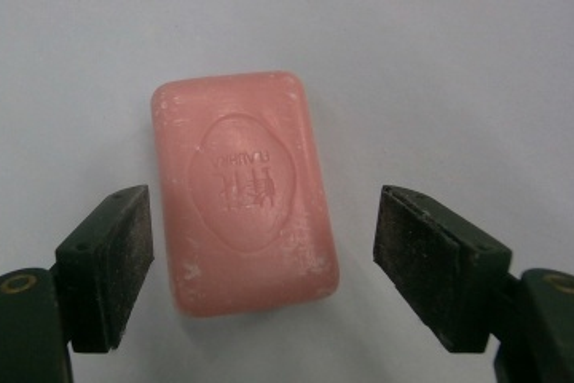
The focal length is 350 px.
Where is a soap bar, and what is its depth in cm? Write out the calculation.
Location: (252, 262)
Edge pixels: (229, 76), (258, 309)
Apparent size = sqrt((258 - 229)**2 + (309 - 76)**2) = 235 px
Actual size ~ 7.2 cm
Depth = focal length * actual size / apparent size = 350 * 7.2 / 235 = 10.7 cm
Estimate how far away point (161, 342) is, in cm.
12.1
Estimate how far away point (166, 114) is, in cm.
10.8
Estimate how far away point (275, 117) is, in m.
0.108
